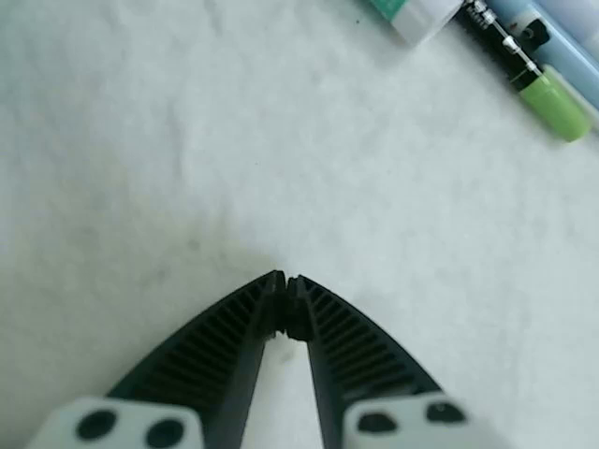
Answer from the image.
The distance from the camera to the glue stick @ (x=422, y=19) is fourteen centimetres.
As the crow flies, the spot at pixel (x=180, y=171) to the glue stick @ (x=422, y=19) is nine centimetres.
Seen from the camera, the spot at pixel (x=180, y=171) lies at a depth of thirteen centimetres.
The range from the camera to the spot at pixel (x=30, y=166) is thirteen centimetres.
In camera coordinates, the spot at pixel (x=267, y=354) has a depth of thirteen centimetres.
